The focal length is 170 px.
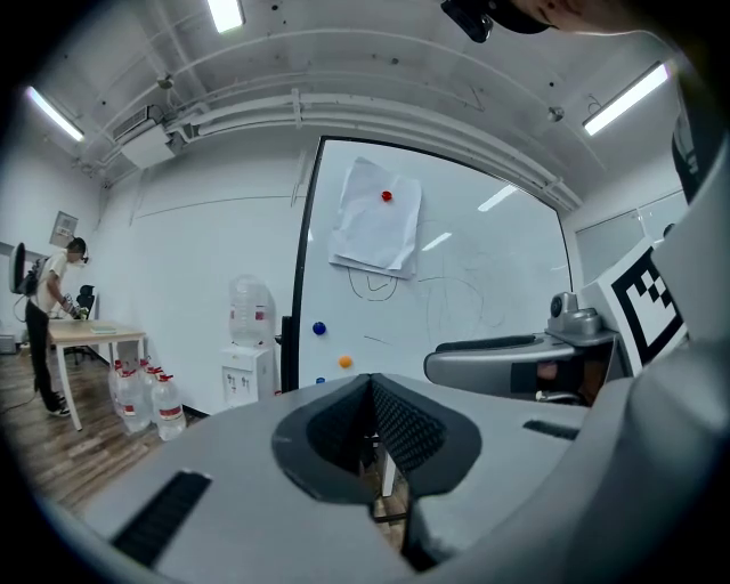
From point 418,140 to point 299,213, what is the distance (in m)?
1.328

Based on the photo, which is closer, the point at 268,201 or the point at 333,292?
the point at 333,292

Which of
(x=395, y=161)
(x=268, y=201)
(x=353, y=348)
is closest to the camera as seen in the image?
(x=353, y=348)

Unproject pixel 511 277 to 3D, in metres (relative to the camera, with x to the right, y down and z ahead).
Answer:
(0.483, -0.044, 0.475)

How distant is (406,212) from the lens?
443 millimetres

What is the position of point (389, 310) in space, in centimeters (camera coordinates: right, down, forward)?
(5.5, 4.8, 41.0)

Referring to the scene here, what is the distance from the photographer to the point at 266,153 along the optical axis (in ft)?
4.591

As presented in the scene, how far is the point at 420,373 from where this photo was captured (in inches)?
15.81

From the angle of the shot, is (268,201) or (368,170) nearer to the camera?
(368,170)

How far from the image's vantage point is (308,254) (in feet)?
1.309

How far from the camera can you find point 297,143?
145.0cm

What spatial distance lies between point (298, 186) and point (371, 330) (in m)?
1.595

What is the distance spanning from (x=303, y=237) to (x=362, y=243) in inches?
5.72

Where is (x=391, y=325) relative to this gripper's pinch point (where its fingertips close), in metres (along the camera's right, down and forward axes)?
(0.052, 0.030, 0.297)

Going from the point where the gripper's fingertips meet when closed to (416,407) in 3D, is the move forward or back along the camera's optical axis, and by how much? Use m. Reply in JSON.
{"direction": "back", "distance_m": 0.045}

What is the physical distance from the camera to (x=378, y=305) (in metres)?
0.408

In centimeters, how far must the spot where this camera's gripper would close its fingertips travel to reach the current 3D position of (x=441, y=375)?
5.0

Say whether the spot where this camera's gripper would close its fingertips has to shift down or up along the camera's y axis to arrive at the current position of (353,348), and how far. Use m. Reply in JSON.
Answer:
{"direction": "down", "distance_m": 0.081}

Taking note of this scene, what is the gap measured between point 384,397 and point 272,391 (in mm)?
1416

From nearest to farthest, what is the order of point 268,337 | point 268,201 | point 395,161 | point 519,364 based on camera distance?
point 519,364
point 395,161
point 268,337
point 268,201

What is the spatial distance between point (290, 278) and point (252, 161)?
142.8cm

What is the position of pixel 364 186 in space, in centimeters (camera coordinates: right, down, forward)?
(-0.6, -28.9, 43.3)

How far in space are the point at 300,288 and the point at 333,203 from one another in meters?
0.236

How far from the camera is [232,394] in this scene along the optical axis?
88.9cm

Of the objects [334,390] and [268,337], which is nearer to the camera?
[334,390]

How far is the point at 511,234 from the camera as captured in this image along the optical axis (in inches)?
19.59

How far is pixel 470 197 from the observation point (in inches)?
19.18
